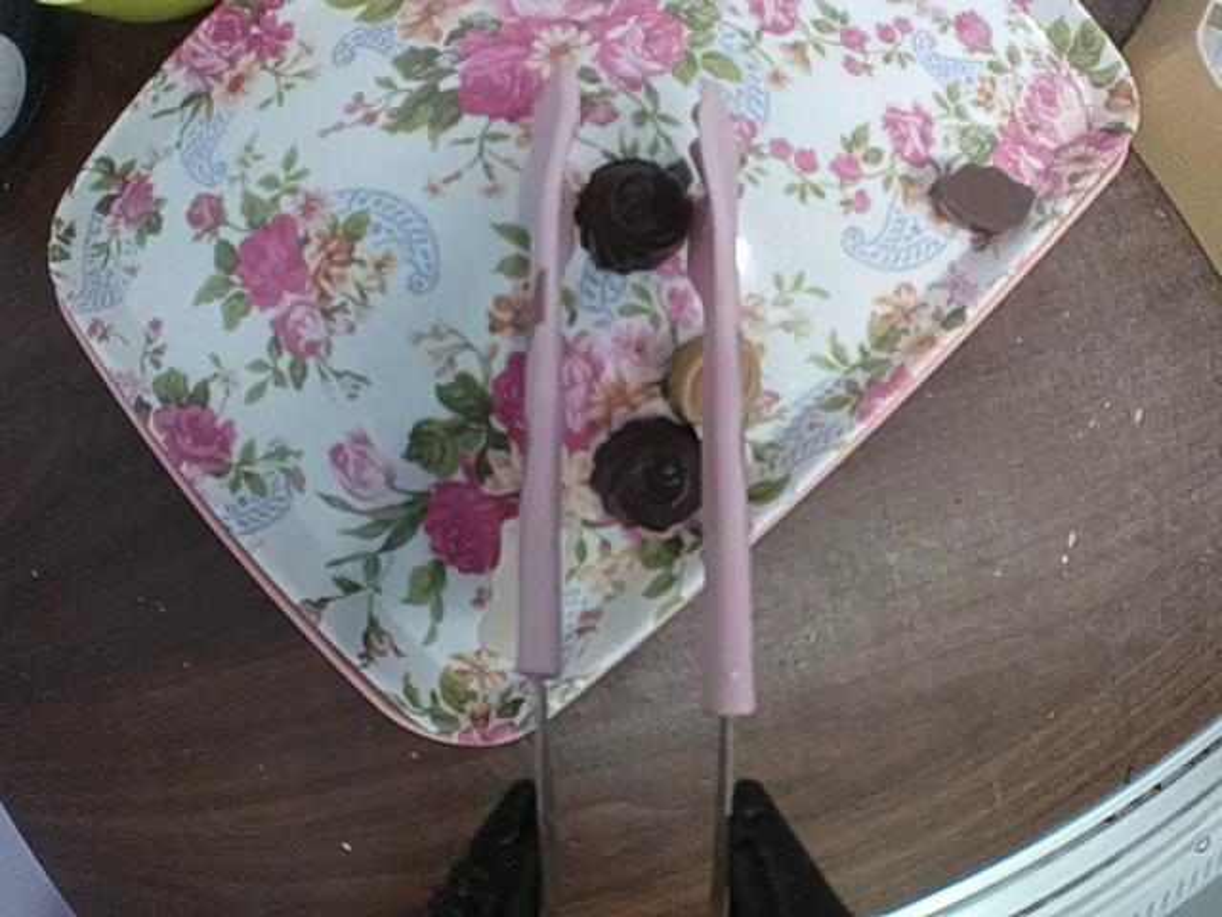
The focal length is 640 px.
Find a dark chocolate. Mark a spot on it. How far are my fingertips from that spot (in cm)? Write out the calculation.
Where the fingertips would meet: at (633, 810), depth: about 9.3 cm
Dark chocolate: at (646, 469), depth: about 14.8 cm
Ahead = object depth - fingertip depth = 14.8 - 9.3 = 5.5 cm
Right of the fingertips: about 0.3 cm
Down from the fingertips: about -5.5 cm
Straight-line distance = sqrt(ahead^2 + right^2 + down^2) = sqrt(5.5^2 + 0.3^2 + (-5.5)^2) = 7.8 cm
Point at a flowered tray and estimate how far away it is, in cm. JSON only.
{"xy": [291, 239], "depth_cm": 15.2}
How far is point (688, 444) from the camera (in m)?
0.151
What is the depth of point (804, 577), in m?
0.175
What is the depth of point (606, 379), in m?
0.160
